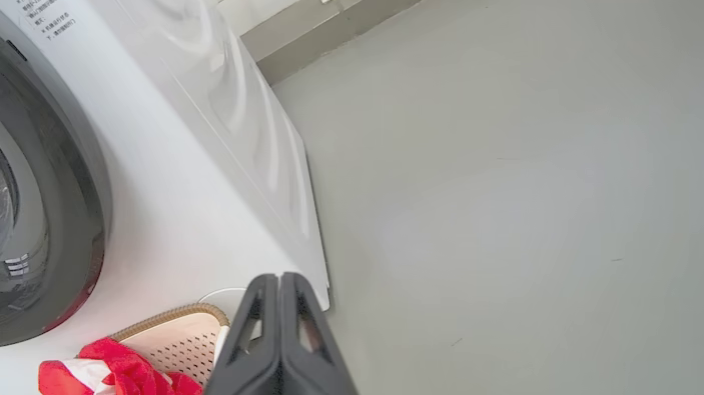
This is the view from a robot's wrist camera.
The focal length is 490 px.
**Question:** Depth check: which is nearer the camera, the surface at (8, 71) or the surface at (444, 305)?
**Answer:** The surface at (8, 71).

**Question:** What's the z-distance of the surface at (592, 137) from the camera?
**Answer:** 73.1 cm.

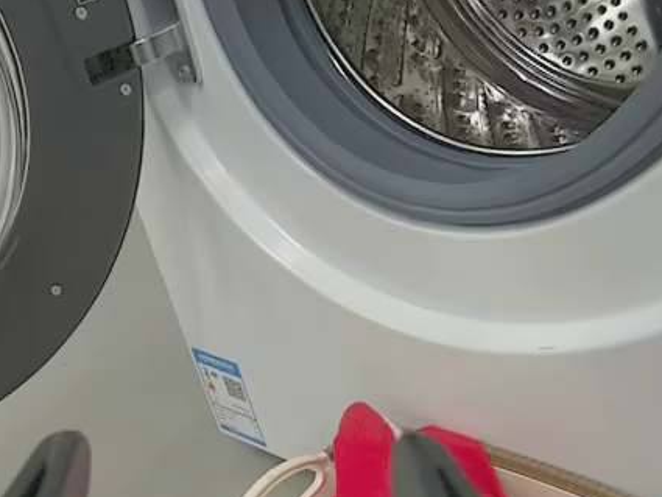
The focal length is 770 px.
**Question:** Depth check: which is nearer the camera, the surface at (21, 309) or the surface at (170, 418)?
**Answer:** The surface at (21, 309).

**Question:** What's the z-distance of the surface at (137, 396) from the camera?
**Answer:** 96.7 cm.

